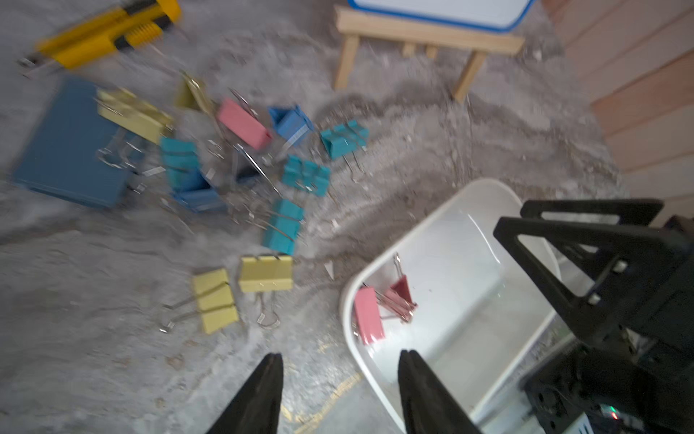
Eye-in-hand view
Prompt: Which way should you move, and how far in each direction, so you point directly at the blue clip near column 343, row 139 in centimetres?
Response: 0.3 centimeters right, 3.9 centimeters up

Prompt: Tell me the along-axis distance from the gripper's tips to the blue clip near column 343, row 139. (Unit: centimetres)
Response: 23.7 centimeters

Prompt: Which way is the yellow clip near column 266, row 272, left or right of the gripper jaws?
Response: Left

